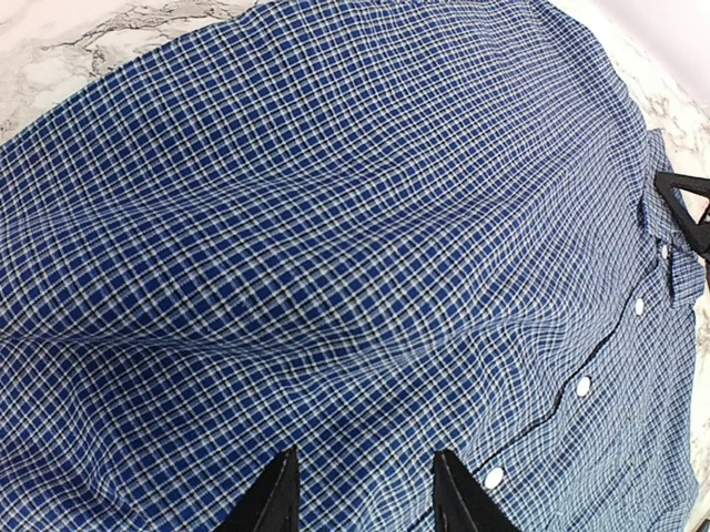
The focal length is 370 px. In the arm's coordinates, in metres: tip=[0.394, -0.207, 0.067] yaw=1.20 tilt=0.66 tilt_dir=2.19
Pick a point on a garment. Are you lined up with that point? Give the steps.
Garment: pixel (356, 232)
Where the gripper would land if lowered vertically: (324, 428)
Error right in the picture: about 0.013 m
Error up in the picture: about 0.072 m
Picture right, in the arm's axes = (cos(yaw), sin(yaw)) = (cos(1.20), sin(1.20)) = (0.362, 0.932)
Picture up, in the arm's axes = (-sin(yaw), cos(yaw)) = (-0.932, 0.362)
Move = error right * picture right + error up * picture up = 0.013 * (0.362, 0.932) + 0.072 * (-0.932, 0.362) = (-0.062, 0.038) m
Target = tip + move = (0.394, -0.207) + (-0.062, 0.038) = (0.332, -0.169) m
Distance to move = sqrt((-0.062)^2 + 0.038^2) = 0.073 m
Lined up (within 0.02 m)? 0.073 >= 0.02, so no
